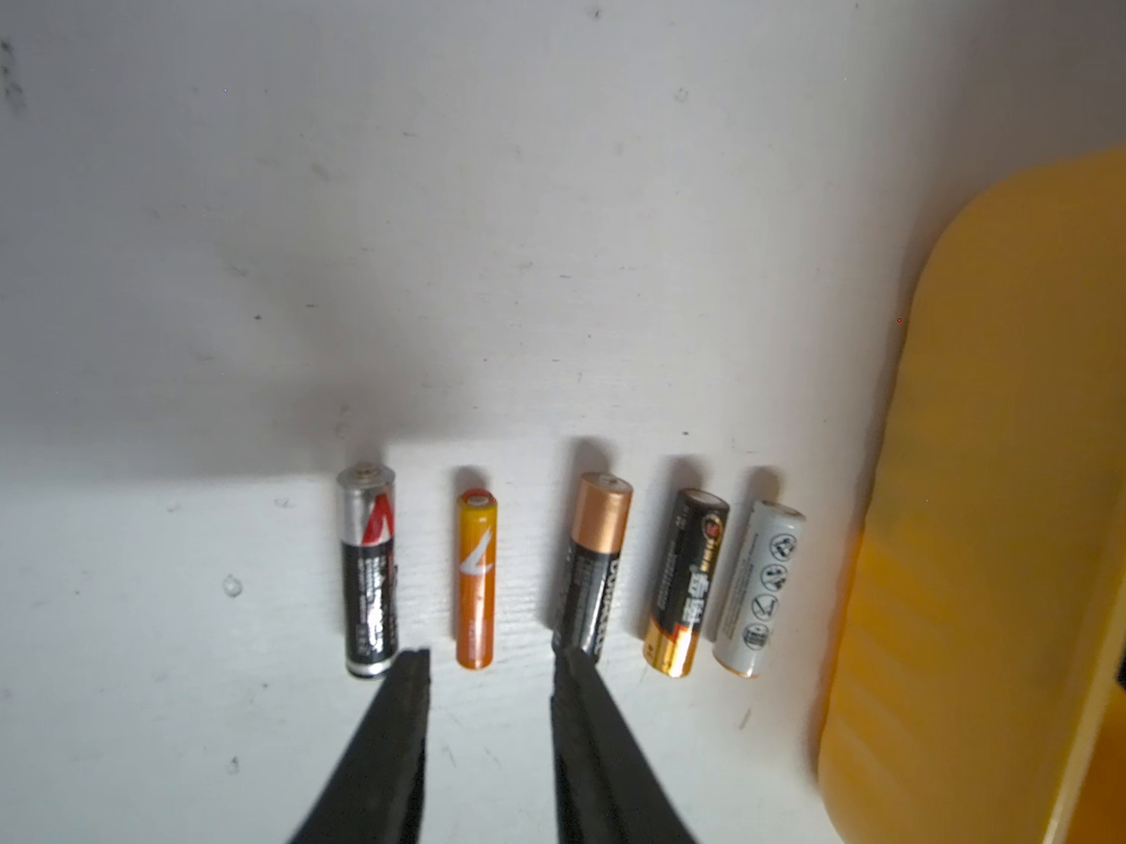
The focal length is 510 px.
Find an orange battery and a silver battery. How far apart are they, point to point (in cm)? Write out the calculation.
Orange battery: pixel (475, 502), depth ≈ 12.9 cm
Silver battery: pixel (771, 534), depth ≈ 14.6 cm
Gap across the image ≈ 8.6 cm
Depth gap = 14.6 - 12.9 = 1.7 cm
Total distance = sqrt(gap across the image^2 + depth gap^2) = sqrt(8.6^2 + 1.7^2) = 8.8 cm
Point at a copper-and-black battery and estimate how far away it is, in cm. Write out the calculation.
Position in the image: (701, 512)
Edges: (662, 672), (705, 491)
Size in the image = sqrt((705 - 662)^2 + (672 - 491)^2) = 186 px
Actual size ≈ 5.1 cm
Distance from the camera = focal length * actual size / size in the image = 510 * 5.1 / 186 = 14.0 cm
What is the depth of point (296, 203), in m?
0.11
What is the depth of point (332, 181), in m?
0.11
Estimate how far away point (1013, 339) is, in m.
0.12
